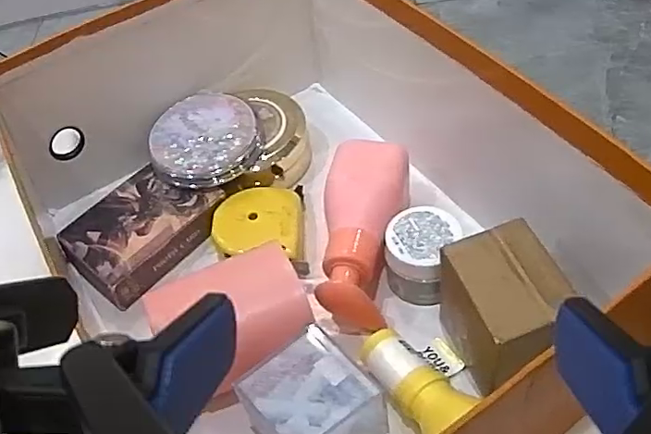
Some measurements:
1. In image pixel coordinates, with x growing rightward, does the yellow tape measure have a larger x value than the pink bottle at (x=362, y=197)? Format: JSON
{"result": "no"}
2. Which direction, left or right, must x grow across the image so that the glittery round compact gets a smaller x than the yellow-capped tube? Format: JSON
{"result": "right"}
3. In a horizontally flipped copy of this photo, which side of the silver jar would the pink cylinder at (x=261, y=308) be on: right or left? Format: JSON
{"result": "right"}
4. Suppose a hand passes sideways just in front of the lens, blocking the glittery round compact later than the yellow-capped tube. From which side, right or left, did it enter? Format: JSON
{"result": "right"}
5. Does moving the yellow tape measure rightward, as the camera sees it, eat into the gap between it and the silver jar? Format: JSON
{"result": "yes"}
